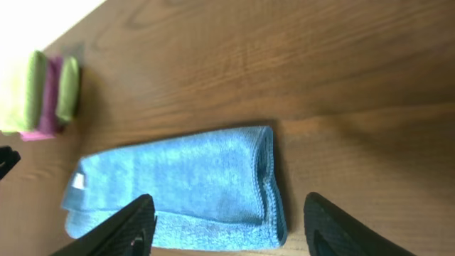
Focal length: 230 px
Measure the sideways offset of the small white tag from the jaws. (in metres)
0.213 metres left

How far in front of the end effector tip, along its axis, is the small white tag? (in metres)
approximately 0.194 metres

